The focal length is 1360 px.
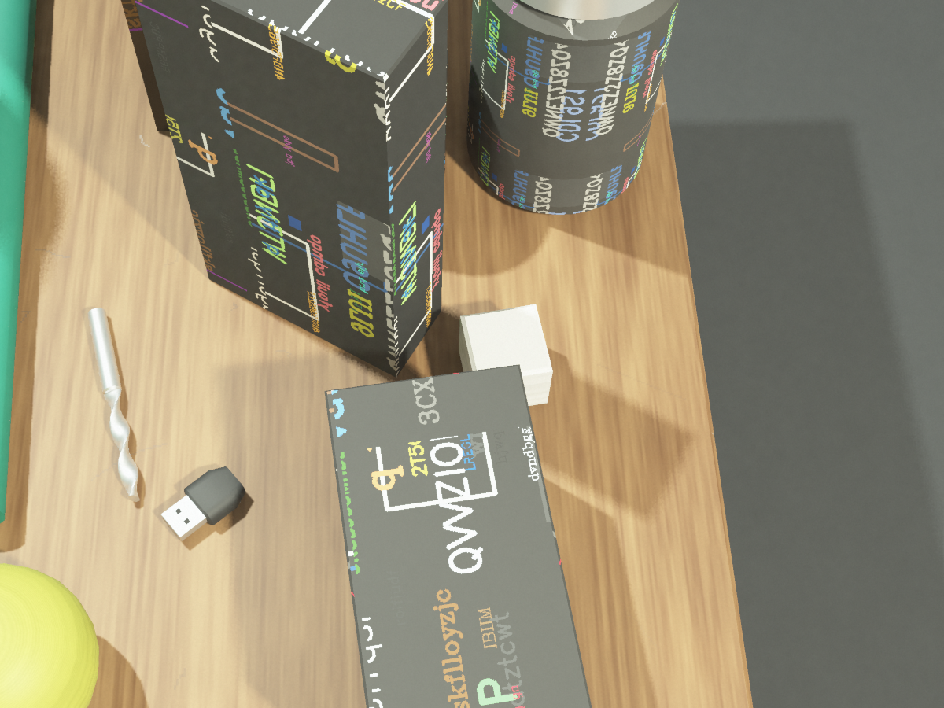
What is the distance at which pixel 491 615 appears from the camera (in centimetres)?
41.5

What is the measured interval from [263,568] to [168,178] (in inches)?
7.16

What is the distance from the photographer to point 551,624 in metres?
0.414

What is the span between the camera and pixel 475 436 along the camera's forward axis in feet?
1.454

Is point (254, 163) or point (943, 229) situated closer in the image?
point (254, 163)

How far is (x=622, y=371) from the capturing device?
0.543 m

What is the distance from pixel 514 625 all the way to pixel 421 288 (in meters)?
0.148

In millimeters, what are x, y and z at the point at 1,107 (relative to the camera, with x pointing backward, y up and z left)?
(-565, 103, 195)

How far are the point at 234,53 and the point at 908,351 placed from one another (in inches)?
39.64

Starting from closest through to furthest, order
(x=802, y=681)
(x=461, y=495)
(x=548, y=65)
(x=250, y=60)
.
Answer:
(x=250, y=60) < (x=461, y=495) < (x=548, y=65) < (x=802, y=681)

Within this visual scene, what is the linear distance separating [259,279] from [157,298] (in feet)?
0.166

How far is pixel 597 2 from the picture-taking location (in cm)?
46.4

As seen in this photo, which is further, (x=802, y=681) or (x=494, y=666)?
(x=802, y=681)

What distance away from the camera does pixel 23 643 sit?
0.425 metres

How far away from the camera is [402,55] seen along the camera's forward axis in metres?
0.384

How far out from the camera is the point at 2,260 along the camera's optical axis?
53.3 cm

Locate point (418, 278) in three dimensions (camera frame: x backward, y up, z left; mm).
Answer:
(-501, 28, 20)

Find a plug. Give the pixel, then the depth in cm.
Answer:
[204, 502], 50.0 cm
